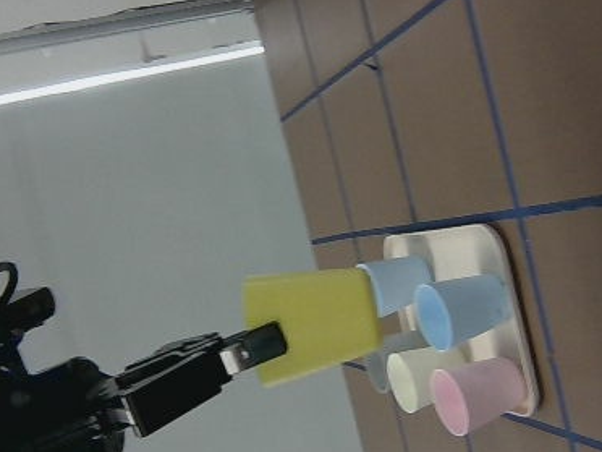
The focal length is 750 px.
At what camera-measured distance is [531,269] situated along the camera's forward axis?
76.6 cm

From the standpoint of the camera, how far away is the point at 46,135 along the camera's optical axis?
2.197 metres

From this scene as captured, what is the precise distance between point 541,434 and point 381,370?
26.7 cm

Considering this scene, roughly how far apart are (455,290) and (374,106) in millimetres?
328

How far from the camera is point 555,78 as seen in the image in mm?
660

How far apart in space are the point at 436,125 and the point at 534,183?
0.184m

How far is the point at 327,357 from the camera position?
1.551 ft

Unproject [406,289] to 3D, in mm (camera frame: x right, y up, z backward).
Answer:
(136, -81, -959)

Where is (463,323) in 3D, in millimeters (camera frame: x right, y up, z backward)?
(170, -102, -782)

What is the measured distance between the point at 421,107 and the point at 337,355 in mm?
489

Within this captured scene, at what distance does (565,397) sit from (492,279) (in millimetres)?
144

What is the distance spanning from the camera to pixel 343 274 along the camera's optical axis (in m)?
0.502

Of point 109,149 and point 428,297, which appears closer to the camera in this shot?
point 428,297

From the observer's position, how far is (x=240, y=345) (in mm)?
446

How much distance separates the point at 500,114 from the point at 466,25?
99 millimetres

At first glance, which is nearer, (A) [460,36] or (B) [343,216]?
(A) [460,36]

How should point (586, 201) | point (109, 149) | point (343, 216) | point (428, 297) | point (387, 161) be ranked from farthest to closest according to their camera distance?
1. point (109, 149)
2. point (343, 216)
3. point (387, 161)
4. point (428, 297)
5. point (586, 201)

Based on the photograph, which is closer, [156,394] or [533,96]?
[156,394]

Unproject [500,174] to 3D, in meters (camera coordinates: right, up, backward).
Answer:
(0.206, 0.053, -0.775)

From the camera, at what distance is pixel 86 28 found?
4.548ft

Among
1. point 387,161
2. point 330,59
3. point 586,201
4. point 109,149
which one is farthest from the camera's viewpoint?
point 109,149

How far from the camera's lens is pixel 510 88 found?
0.726m

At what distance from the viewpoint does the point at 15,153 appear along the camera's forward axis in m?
2.175
